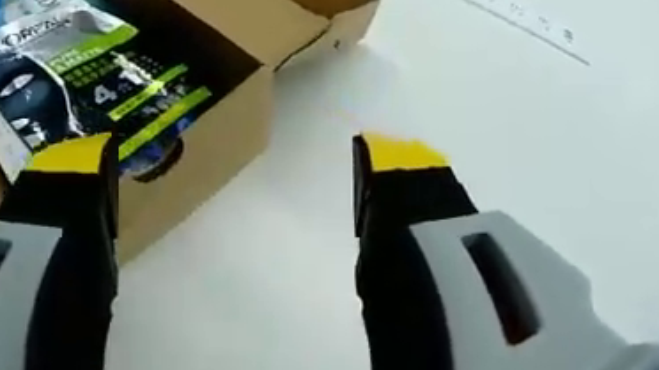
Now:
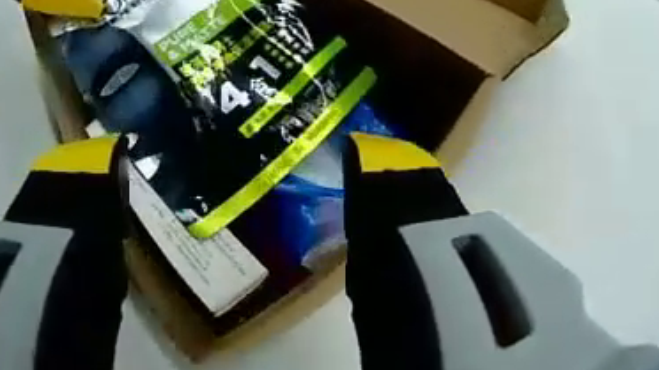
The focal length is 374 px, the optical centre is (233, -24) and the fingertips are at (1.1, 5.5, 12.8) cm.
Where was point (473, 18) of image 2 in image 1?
[282, 24]
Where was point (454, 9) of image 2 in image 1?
[266, 16]
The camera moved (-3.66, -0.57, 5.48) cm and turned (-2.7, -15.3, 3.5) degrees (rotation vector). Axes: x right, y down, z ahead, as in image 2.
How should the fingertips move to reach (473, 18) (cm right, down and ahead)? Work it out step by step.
Same point in image 1: (282, 24)
Lens distortion: too large to triangulate
Depth ~ 19.1 cm
Right of the camera ~ 14.5 cm
Down from the camera ~ 2.6 cm
From the fingertips = (right, down, depth) - fingertips = (14.5, 2.6, 19.1) - (1.1, 5.5, 12.8) = (13.4, -2.9, 6.3) cm
Between the fingers? no
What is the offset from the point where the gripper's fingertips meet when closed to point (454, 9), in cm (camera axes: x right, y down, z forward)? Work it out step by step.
Same point in image 1: (266, 16)
Lens distortion: too large to triangulate
Depth ~ 20.0 cm
Right of the camera ~ 13.5 cm
Down from the camera ~ 2.1 cm
From the fingertips = (right, down, depth) - fingertips = (13.5, 2.1, 20.0) - (1.1, 5.5, 12.8) = (12.4, -3.4, 7.2) cm
Between the fingers? no
